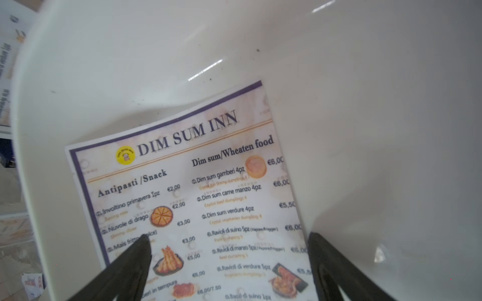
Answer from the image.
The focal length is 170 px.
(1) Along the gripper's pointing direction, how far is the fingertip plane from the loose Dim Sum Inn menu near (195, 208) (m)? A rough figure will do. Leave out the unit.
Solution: 0.03
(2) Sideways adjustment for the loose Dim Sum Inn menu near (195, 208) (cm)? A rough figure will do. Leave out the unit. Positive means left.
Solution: 3
